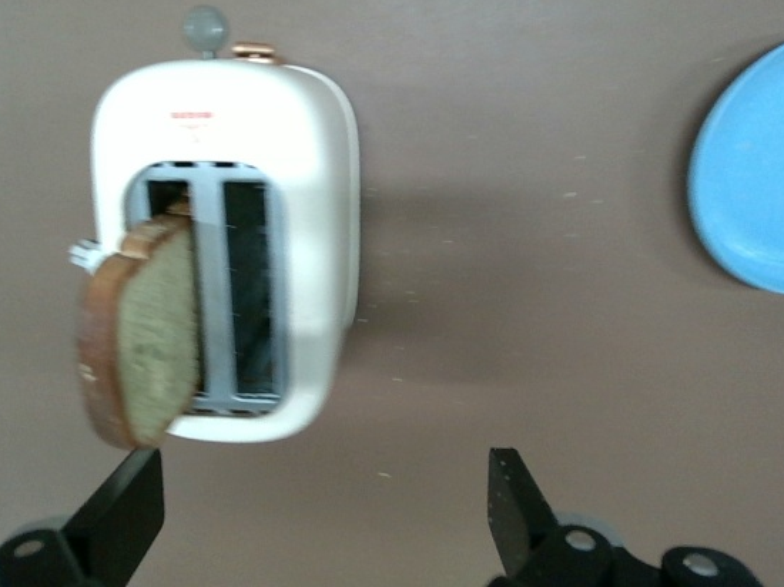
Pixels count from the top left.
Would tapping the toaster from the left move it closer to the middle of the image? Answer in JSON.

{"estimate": "yes"}

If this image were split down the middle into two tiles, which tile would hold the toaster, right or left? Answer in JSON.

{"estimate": "left"}

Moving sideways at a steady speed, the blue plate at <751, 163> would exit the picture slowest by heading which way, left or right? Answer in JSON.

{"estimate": "left"}

